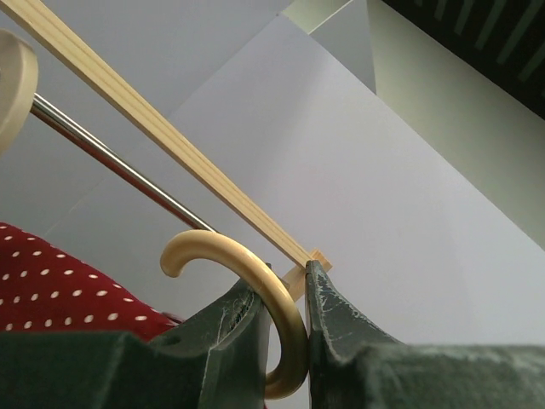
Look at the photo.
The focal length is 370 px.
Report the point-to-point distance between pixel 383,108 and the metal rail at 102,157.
Looks like 65.6 centimeters.

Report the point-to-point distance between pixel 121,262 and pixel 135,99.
Looks like 66.5 centimeters.

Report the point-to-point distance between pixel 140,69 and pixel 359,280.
Looks like 57.4 centimeters.

